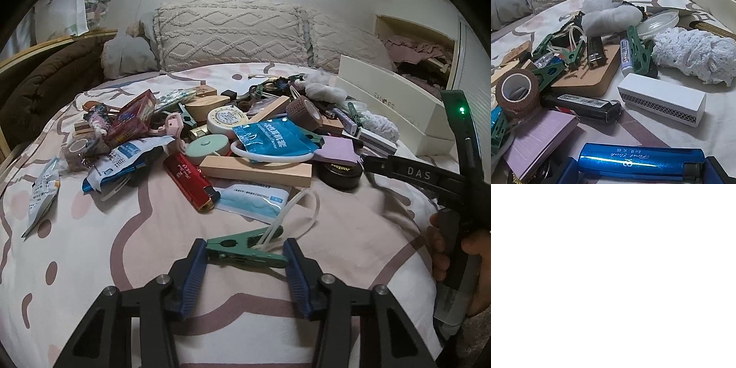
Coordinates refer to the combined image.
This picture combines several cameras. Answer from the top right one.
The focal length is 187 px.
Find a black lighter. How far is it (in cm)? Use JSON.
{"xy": [581, 102], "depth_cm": 14.8}
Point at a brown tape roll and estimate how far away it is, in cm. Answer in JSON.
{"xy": [518, 92], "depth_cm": 13.9}
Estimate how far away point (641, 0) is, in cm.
32.8
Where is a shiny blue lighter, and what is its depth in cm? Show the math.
Location: (642, 160)
Endpoints: (640, 179), (642, 146)
Apparent size = √((642 - 640)² + (179 - 146)²) = 33 px
Physical size ≈ 2.0 cm
Distance = focal length × physical size / apparent size = 187 × 2.0 / 33 = 11.3 cm
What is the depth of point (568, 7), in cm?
36.8
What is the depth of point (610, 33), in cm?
20.0
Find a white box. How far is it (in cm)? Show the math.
Location: (662, 99)
Endpoints: (656, 114), (666, 82)
Apparent size = √((666 - 656)² + (114 - 82)²) = 34 px
Physical size ≈ 2.5 cm
Distance = focal length × physical size / apparent size = 187 × 2.5 / 34 = 13.8 cm
